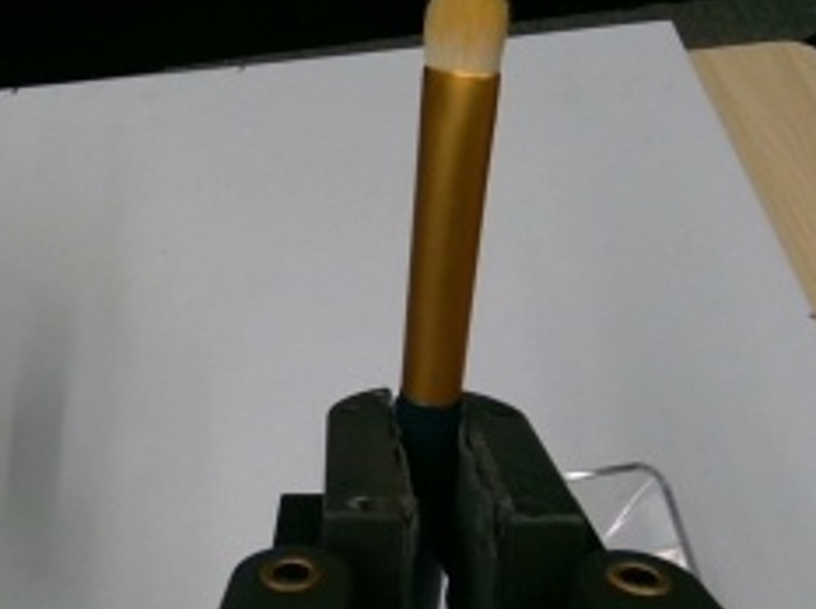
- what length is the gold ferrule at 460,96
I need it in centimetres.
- 3.6 cm
